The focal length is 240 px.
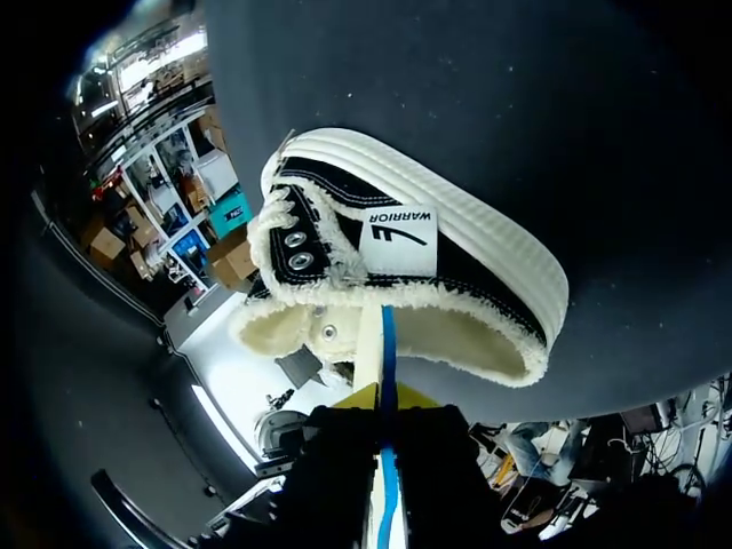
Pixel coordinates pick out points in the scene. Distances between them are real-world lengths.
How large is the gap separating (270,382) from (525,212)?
11.224 feet

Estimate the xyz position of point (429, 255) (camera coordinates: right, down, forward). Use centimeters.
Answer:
(2.1, -1.6, 10.2)

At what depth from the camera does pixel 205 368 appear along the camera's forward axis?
2758 mm

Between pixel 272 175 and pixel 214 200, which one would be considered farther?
pixel 214 200

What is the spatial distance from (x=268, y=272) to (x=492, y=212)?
0.115 m

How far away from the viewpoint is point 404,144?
12.3 centimetres

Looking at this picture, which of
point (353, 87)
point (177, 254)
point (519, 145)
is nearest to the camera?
point (519, 145)

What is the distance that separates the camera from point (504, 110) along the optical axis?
70mm

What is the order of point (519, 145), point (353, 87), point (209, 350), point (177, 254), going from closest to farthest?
point (519, 145) < point (353, 87) < point (177, 254) < point (209, 350)

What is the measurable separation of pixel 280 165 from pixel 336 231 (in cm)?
8.8

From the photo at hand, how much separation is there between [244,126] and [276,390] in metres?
3.244

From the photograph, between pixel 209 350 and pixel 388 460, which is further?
pixel 209 350

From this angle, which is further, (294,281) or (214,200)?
(214,200)

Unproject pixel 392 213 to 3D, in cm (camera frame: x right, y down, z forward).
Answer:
(0.5, -3.8, 11.1)

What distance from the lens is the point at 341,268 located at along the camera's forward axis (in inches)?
3.95

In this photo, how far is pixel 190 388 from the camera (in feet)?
7.247

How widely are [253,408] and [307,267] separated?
11.390 feet

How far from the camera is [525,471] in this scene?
1087 millimetres

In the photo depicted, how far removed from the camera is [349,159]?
126 mm

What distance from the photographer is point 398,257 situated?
4.08 inches

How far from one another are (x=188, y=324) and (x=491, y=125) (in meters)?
4.065

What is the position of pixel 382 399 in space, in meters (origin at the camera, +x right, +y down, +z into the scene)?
(0.000, 0.045, 0.094)

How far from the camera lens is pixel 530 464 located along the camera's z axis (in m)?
1.092
